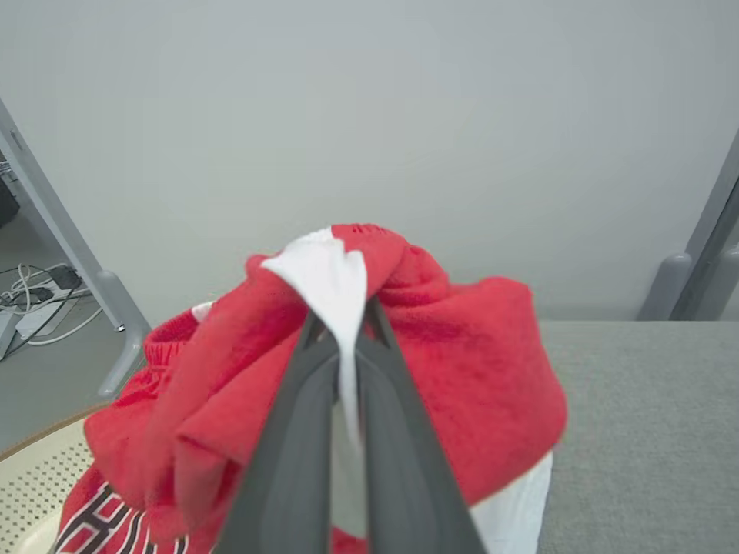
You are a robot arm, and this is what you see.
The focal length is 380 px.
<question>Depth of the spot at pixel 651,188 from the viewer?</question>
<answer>Maybe 48.8 centimetres.</answer>
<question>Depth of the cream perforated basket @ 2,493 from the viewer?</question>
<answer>Maybe 52.3 centimetres.</answer>
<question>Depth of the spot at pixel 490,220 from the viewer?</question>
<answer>Maybe 54.3 centimetres.</answer>
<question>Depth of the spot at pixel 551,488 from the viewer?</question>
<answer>Maybe 21.5 centimetres.</answer>
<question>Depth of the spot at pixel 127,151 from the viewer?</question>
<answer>Maybe 52.8 centimetres.</answer>
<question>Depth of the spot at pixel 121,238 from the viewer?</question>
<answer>Maybe 63.1 centimetres.</answer>
